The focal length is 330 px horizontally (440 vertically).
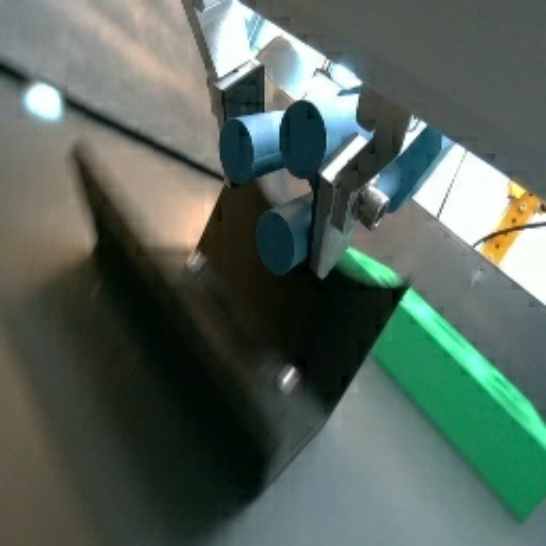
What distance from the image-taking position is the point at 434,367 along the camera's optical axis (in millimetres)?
306

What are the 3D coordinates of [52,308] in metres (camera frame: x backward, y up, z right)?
(-0.123, -0.010, -0.080)

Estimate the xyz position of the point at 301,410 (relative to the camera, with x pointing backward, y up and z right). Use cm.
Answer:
(-16.6, -5.1, 1.7)

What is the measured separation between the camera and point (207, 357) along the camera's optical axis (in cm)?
11.0

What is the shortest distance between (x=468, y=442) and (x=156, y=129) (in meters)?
0.387

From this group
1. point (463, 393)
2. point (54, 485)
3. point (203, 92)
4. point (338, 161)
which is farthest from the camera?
point (203, 92)

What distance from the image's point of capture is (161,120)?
1.241 feet

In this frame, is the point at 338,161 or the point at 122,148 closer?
the point at 338,161

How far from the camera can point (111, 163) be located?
26.2 cm

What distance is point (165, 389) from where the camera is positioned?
130mm

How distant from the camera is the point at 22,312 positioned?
0.113 m

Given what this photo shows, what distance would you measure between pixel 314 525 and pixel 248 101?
13.3 cm

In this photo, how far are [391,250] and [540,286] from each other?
1.030ft

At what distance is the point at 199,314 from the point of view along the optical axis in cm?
16.9

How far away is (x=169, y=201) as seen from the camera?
283mm

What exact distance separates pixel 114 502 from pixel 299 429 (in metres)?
0.086

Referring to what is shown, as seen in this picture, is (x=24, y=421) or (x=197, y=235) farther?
(x=197, y=235)

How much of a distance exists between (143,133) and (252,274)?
222mm

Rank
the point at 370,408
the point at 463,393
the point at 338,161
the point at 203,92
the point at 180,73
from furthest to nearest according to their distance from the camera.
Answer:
the point at 203,92 > the point at 180,73 > the point at 463,393 > the point at 370,408 > the point at 338,161

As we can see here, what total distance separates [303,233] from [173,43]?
14.69 inches

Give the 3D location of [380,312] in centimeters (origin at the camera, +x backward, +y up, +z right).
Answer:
(-16.9, -1.5, 5.8)

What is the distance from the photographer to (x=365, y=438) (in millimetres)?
204
